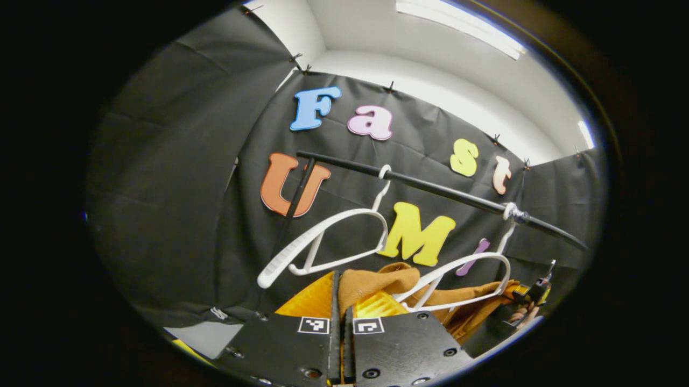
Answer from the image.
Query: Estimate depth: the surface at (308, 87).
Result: 82.3 centimeters.
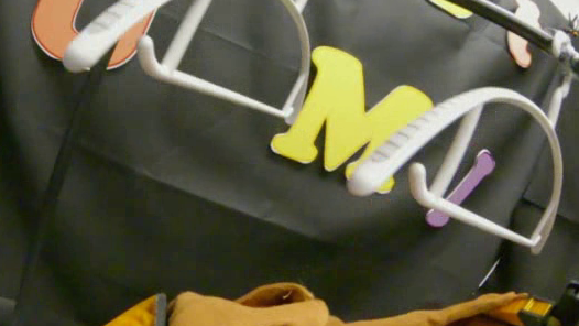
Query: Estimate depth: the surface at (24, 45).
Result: 53.9 centimeters.
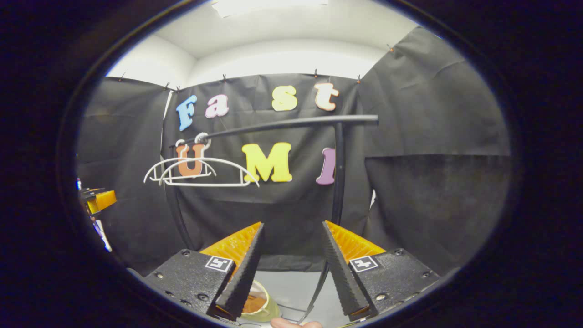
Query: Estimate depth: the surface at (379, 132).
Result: 84.9 centimeters.
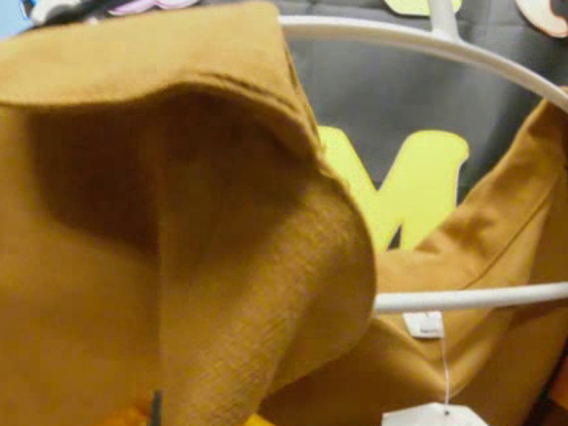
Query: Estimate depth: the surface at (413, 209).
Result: 68.9 centimeters.
